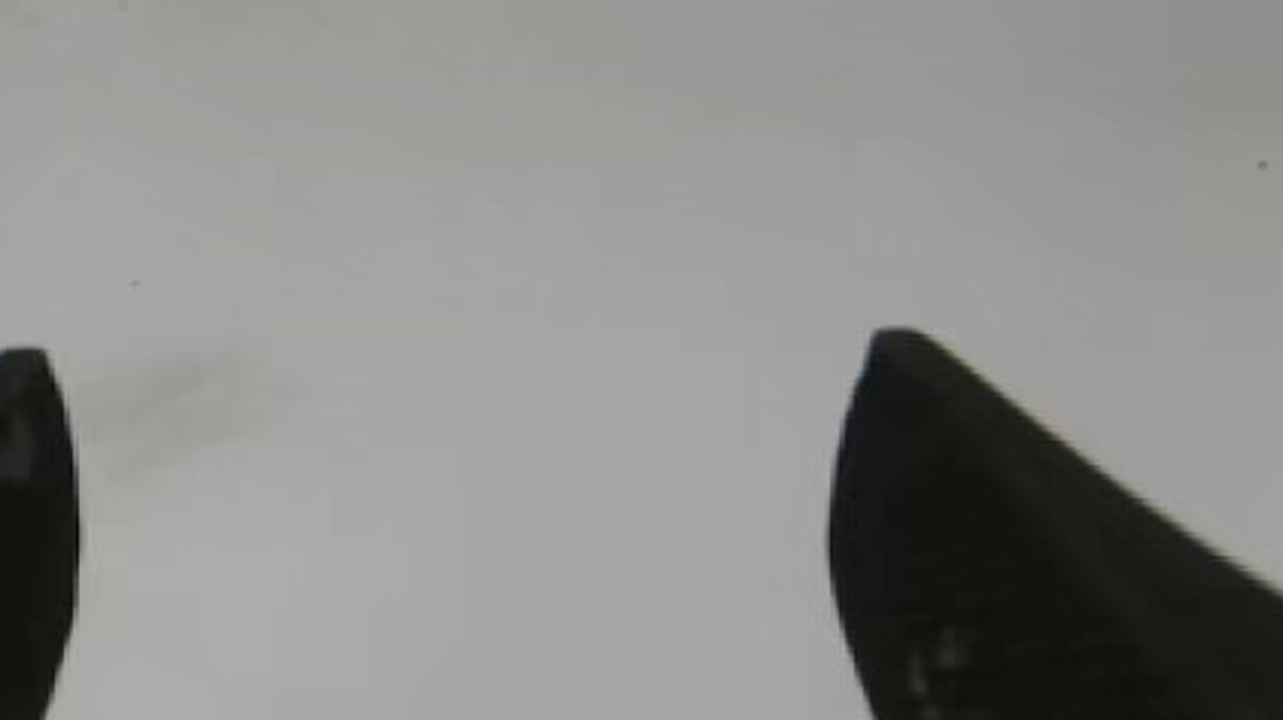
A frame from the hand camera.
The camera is 34 cm above the tabletop.
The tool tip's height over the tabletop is 23 cm.
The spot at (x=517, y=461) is 0 cm above the tabletop.
